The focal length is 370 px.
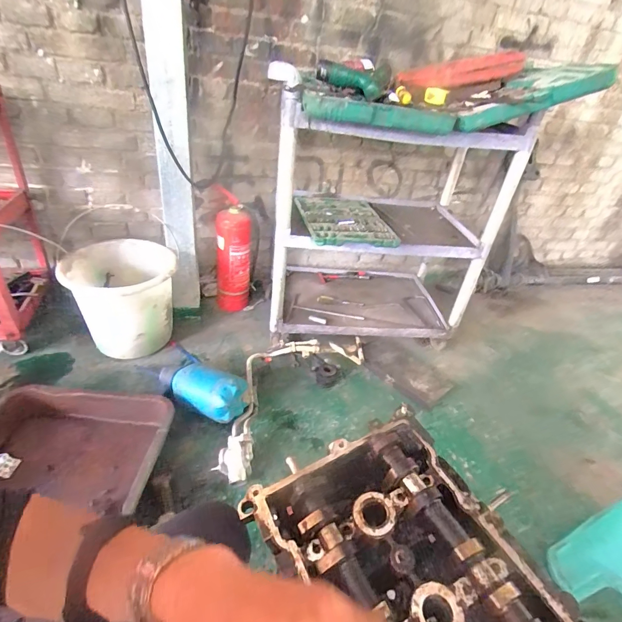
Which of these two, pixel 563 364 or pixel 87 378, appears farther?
pixel 563 364

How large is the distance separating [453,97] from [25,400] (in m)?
1.407

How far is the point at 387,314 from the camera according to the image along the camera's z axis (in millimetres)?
1384

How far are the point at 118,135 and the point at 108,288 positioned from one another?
55.3cm

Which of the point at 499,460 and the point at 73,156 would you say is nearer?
the point at 499,460

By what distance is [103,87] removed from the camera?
1.109m

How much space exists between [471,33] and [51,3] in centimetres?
129.8

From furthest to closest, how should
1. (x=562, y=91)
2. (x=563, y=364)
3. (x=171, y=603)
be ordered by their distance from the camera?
1. (x=563, y=364)
2. (x=562, y=91)
3. (x=171, y=603)

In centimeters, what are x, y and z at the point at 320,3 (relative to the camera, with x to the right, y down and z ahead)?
(3.0, -98.3, 117.3)

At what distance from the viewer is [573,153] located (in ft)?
5.363

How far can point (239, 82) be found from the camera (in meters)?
1.223

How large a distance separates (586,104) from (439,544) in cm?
188.7

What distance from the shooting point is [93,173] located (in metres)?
1.260

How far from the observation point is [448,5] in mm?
1204

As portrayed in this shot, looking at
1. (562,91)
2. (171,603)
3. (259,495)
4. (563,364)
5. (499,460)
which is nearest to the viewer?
(171,603)

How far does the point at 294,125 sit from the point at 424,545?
3.017 feet

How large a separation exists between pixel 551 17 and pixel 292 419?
1.676m

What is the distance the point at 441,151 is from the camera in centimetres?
153.3

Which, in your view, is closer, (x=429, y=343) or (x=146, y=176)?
(x=146, y=176)

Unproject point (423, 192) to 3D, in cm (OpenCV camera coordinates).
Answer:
(49.3, -51.9, 160.8)

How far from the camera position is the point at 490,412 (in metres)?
1.233

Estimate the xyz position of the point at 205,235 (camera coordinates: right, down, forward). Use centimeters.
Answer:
(-42.8, -30.8, 149.1)

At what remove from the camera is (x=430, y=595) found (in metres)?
0.307
